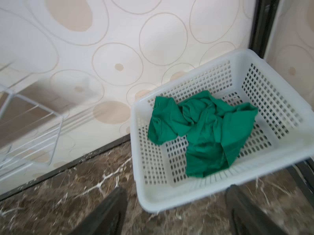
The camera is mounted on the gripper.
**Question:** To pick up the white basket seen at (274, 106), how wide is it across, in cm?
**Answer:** 35.2 cm

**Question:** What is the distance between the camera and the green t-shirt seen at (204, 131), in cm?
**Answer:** 33.6 cm

